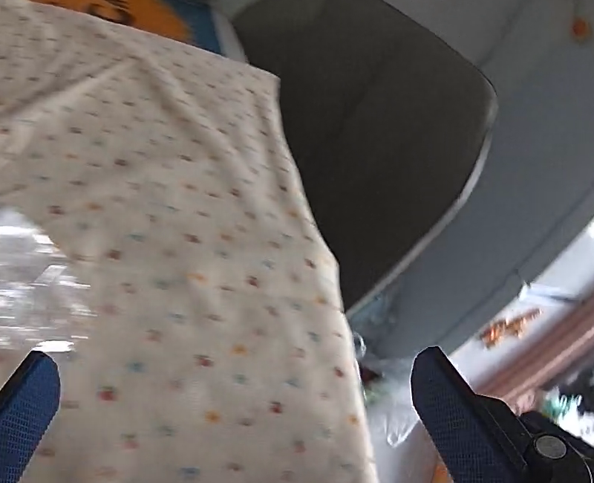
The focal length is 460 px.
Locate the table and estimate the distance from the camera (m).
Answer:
(160, 272), 0.258 m

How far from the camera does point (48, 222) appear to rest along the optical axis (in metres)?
0.235

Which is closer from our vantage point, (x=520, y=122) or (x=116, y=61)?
(x=116, y=61)

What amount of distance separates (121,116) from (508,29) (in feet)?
3.605

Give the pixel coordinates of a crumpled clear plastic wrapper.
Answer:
(9, 279)

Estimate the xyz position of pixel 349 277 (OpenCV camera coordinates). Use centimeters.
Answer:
(8.2, 5.5, 70.5)

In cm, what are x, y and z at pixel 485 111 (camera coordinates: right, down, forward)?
(29.3, -19.2, 63.6)

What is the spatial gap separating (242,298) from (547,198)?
91.0 cm

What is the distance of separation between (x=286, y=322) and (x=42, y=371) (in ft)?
0.650

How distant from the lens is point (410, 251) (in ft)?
2.108

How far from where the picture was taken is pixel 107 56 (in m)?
0.402

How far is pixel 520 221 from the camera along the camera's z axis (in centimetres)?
99.8

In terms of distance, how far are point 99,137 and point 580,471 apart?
34.1 cm

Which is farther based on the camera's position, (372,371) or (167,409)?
(372,371)

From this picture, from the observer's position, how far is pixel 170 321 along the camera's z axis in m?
0.239

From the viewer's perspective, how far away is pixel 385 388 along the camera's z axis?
1.118 metres

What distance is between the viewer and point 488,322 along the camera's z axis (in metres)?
1.034

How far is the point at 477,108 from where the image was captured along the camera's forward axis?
0.642 metres

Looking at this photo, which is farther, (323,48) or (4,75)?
(323,48)
